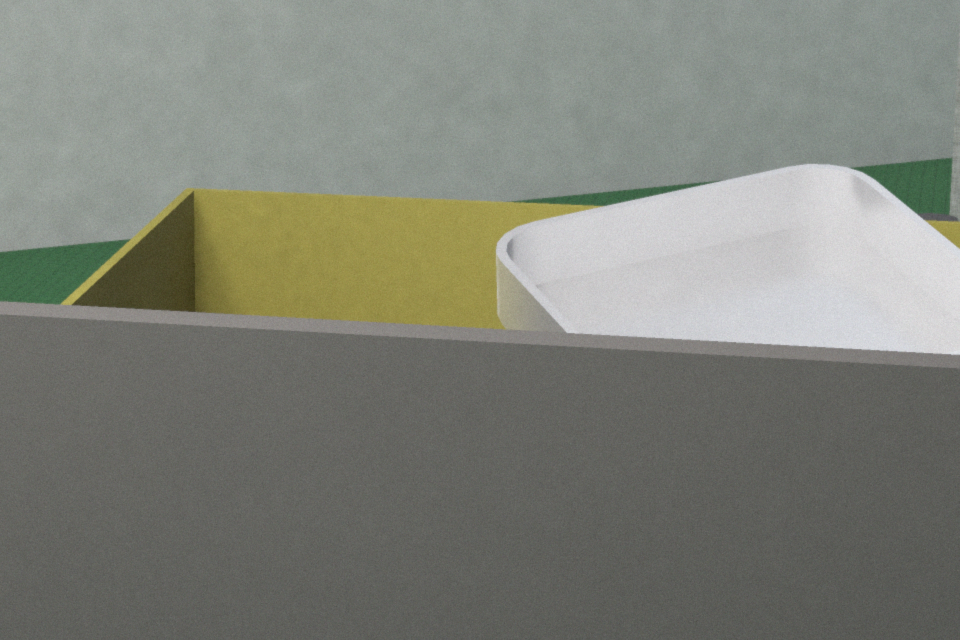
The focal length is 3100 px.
Relative to the camera, point (869, 467) sits at a depth of 4 feet.
In camera coordinates, point (477, 270) has a depth of 6 feet.
The range from the camera to point (450, 395) is 4 feet.
Ranking point (311, 188) and point (16, 574) by depth, the farther comes out as point (311, 188).
The 3D distance between point (102, 389) and point (477, 270) comes to 2 feet.
